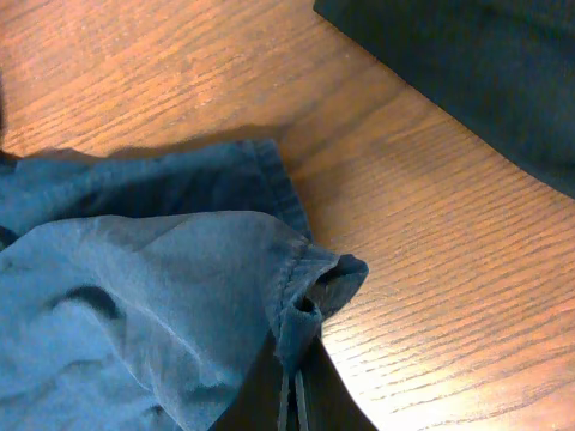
Find the depth of pixel (527, 140). Answer in cm. A rough figure will do. 21 centimetres or so.
Out of pixel (346, 111) and pixel (44, 38), which one is the farther away? I think pixel (44, 38).
Pixel (386, 43) and pixel (44, 38): distance? Answer in cm. A rough figure will do. I'd say 25 centimetres.
How far is it from pixel (527, 140) over to pixel (564, 252)? Answer in cm. A rough figure will do. Somewhere around 6 centimetres.
What's the camera depth reading for pixel (564, 252)? Answer in cm. A rough figure will do. The camera is 21 centimetres from pixel (564, 252).
how far is pixel (44, 198) from pixel (346, 111) in real life
Answer in cm. A rough figure will do. Roughly 22 centimetres in a straight line.
From the camera, how far is pixel (386, 43)? Answer in cm. A rough figure will do. About 23 centimetres from the camera.
